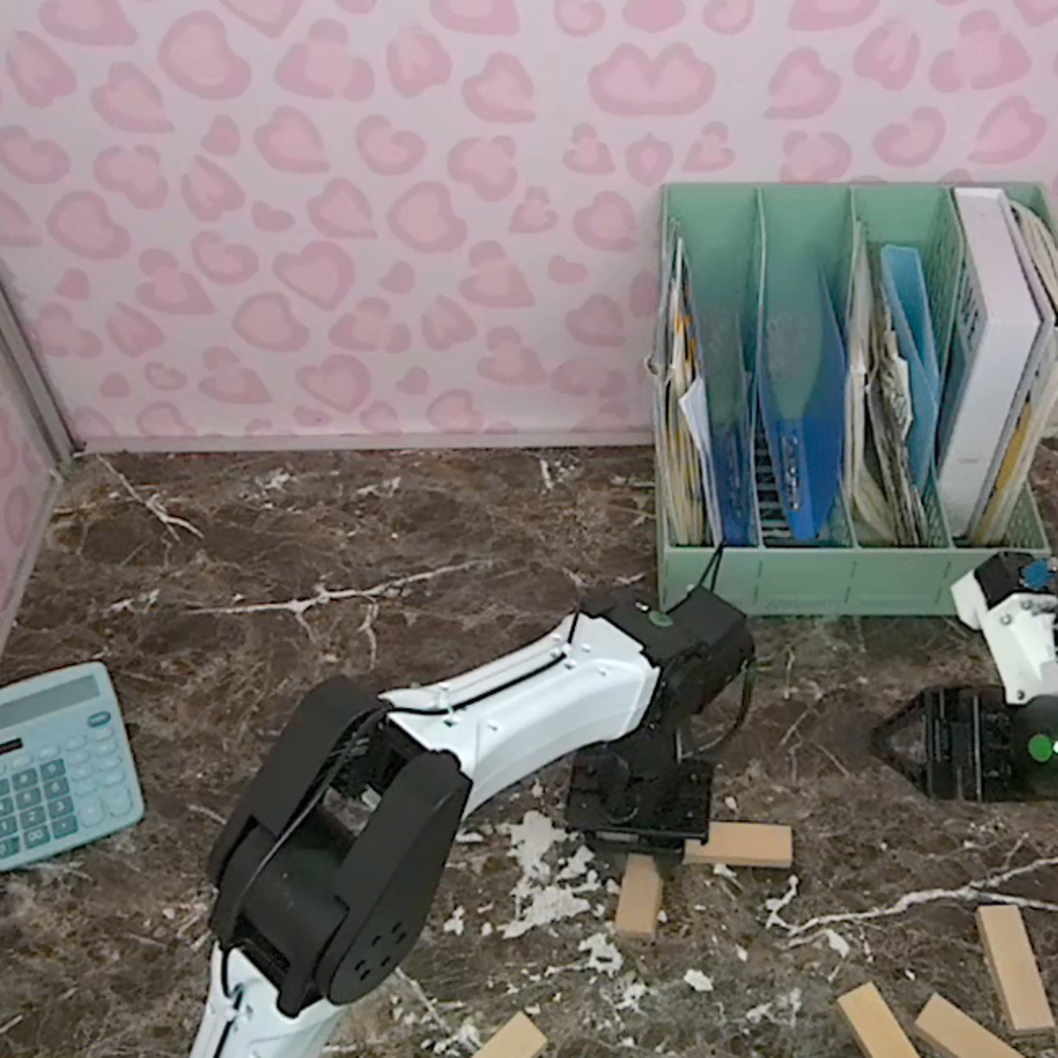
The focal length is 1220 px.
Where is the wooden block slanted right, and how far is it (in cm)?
(954, 1031), 85.2 cm
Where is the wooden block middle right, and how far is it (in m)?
(881, 1031), 0.853 m
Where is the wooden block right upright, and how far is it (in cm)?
(1016, 969), 88.4 cm
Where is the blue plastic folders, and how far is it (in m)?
(788, 459), 1.185 m
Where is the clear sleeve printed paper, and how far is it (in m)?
(694, 227), 1.066 m
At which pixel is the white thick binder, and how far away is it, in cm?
(990, 467), 106.3 cm
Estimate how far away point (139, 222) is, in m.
1.08
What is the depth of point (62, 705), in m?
1.01
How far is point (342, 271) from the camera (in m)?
1.13
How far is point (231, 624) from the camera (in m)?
1.10
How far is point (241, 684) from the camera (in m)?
1.06
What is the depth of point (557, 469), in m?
1.22
